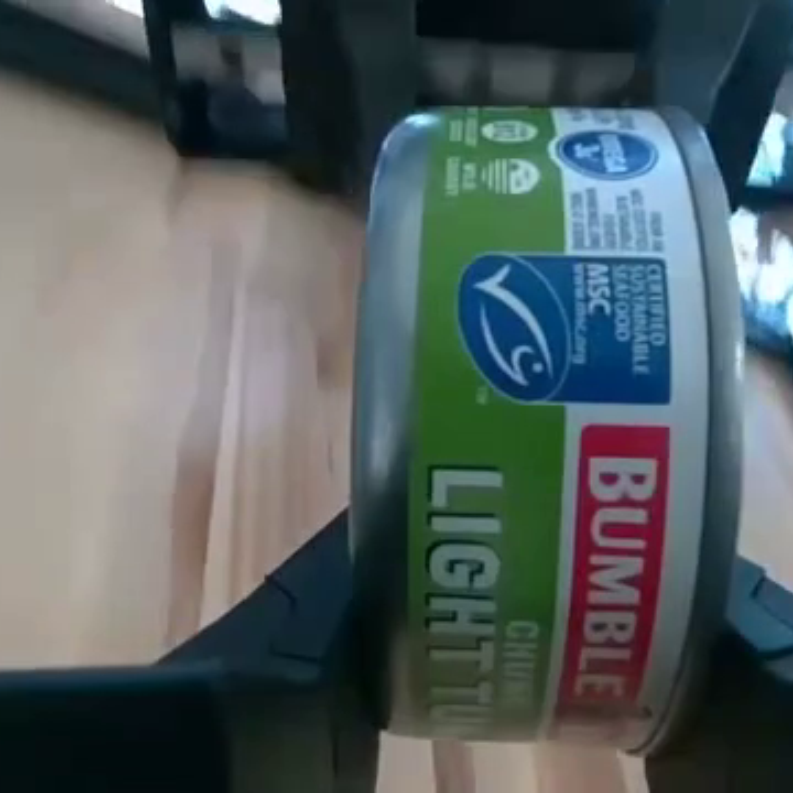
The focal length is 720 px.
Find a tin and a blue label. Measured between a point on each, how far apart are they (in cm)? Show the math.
Tin: pixel (547, 463), depth ≈ 6.2 cm
Blue label: pixel (562, 316), depth ≈ 6.4 cm
Difference across the image ≈ 1.3 cm
Depth difference = 6.4 - 6.2 = 0.2 cm
Distance = √(difference across the image² + depth difference²) = √(1.3² + 0.2²) = 1.3 cm
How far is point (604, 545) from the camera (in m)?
0.06
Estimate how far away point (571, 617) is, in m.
0.07
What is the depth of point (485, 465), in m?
0.06
